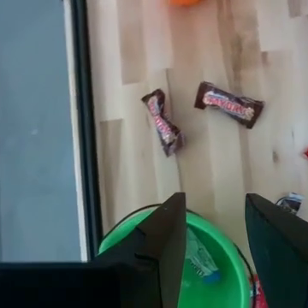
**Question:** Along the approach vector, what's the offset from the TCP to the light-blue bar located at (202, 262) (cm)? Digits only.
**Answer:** 22

